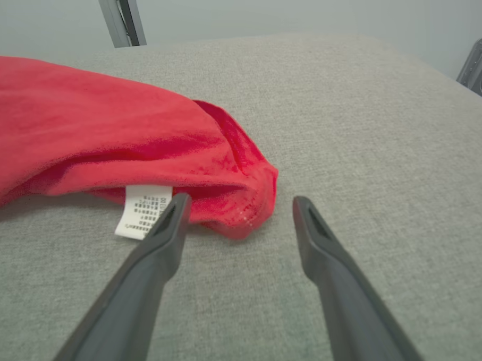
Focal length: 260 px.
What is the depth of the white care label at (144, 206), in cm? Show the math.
Physical size ≈ 2.8 cm
Endpoints: (137, 239), (150, 185)
Size in the image = √((150 − 137)² + (239 − 185)²) = 56 px
Depth = focal length × physical size ÷ size in the image = 260 × 2.8 ÷ 56 = 13.0 cm
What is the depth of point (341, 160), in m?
0.172
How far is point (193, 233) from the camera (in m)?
0.136
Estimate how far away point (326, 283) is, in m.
0.077
